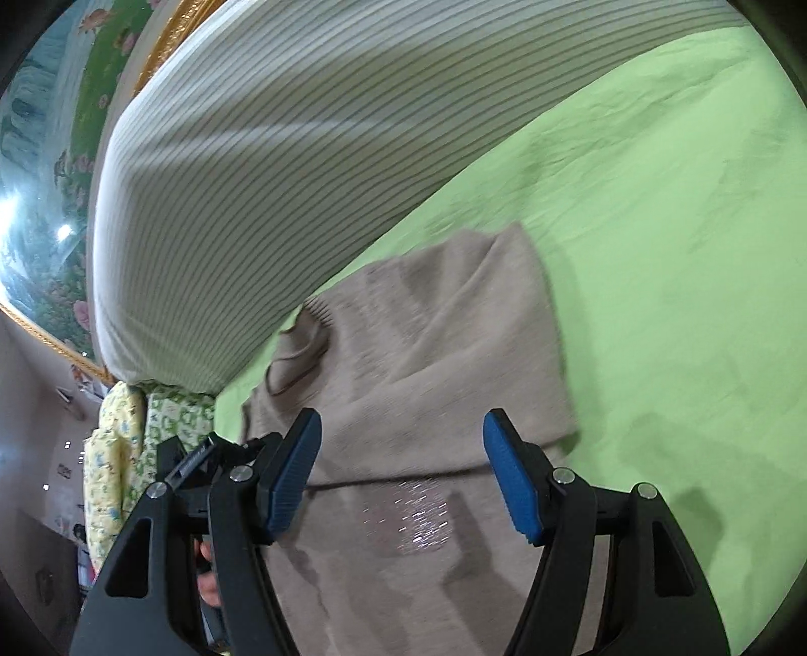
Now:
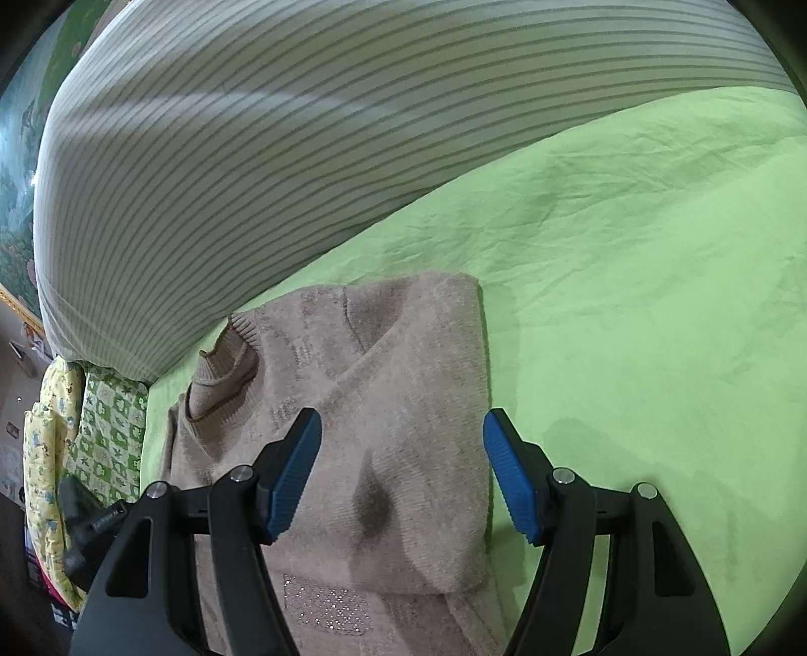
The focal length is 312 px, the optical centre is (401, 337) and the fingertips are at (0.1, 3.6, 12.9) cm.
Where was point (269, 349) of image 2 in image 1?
[341, 318]
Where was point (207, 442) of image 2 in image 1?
[286, 415]
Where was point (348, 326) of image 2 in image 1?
[405, 285]
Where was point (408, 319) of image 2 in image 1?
[453, 274]
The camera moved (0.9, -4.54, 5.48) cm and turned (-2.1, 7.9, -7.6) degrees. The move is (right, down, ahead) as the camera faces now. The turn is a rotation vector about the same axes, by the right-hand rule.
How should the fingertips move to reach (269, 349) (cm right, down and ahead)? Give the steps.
Match in image 1: (341, 318)
Lens distortion: small
With the camera's turn undone = (341, 318) rotated by (2.1, -7.9, 7.6) degrees = (299, 295)
Shift in y = 295 - 349 = -54 px
Pixels from centre = 295 - 337 = -42 px
Depth = (focal length × move down - pixels from centre × move ahead) / shift = (312 × (-4.54) - (-42) × 5.48) / (-54) = (-1416.48 - (-230.16)) / (-54) = -1186.32 / (-54) = 22.0 cm
Right of the camera ≈ -10.0 cm
Down from the camera ≈ 1.0 cm
Offset = (right, down, depth) - fingertips = (-10.0, 1.0, 22.0) - (0.1, 3.6, 12.9) = (-10.1, -2.6, 9.1) cm
Between the fingers? no
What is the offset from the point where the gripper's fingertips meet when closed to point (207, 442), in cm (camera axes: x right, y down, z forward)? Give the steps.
Match in image 1: (286, 415)
Lens distortion: too large to triangulate
Depth ≈ 24.2 cm
Right of the camera ≈ -18.5 cm
Down from the camera ≈ 10.0 cm
Offset = (right, down, depth) - fingertips = (-18.5, 10.0, 24.2) - (0.1, 3.6, 12.9) = (-18.6, 6.4, 11.3) cm
Between the fingers? no
